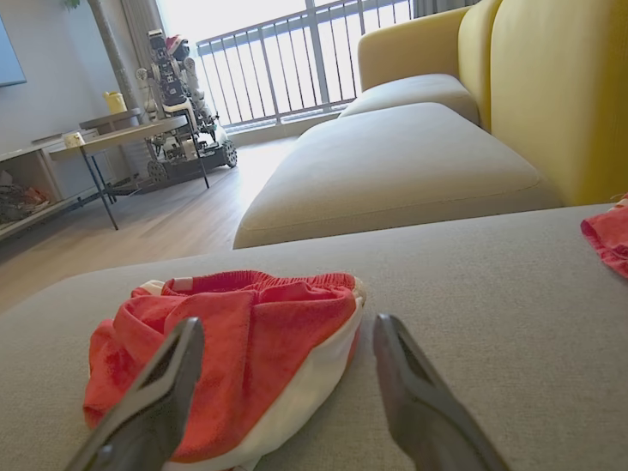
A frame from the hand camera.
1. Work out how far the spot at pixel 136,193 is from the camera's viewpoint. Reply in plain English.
The camera depth at the spot at pixel 136,193 is 304.9 cm.
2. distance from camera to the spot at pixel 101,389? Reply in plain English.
The spot at pixel 101,389 has a depth from the camera of 26.9 cm.
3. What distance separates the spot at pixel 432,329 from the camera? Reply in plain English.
Judging by eye, the spot at pixel 432,329 is 30.8 cm from the camera.
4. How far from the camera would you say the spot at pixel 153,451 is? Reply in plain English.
Seen from the camera, the spot at pixel 153,451 lies at a depth of 7.1 cm.
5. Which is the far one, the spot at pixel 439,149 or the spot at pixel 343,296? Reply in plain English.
Of the spot at pixel 439,149 and the spot at pixel 343,296, the camera is farther from the spot at pixel 439,149.
